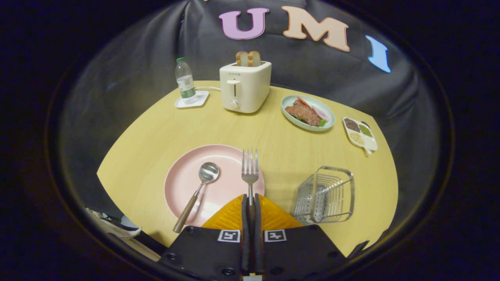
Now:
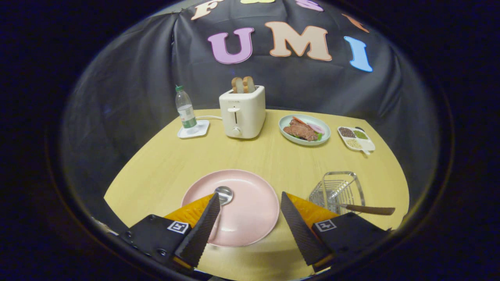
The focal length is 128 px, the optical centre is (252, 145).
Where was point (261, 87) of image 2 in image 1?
[268, 63]
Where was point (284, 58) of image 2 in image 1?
[297, 40]
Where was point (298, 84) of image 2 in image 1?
[309, 66]
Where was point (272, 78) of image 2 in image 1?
[282, 57]
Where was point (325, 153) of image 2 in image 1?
[325, 142]
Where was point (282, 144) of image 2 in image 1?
[281, 123]
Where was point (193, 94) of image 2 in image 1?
[196, 66]
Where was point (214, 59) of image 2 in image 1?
[223, 34]
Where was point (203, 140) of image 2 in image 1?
[200, 111]
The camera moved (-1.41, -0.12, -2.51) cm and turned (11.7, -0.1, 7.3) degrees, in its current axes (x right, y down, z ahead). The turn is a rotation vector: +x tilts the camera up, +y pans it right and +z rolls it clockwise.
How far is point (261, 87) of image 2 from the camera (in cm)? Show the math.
In image 1: (268, 63)
Lens distortion: too large to triangulate
Depth: about 45.8 cm
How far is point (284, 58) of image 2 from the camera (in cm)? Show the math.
In image 1: (297, 40)
Lens distortion: too large to triangulate
Depth: about 49.9 cm
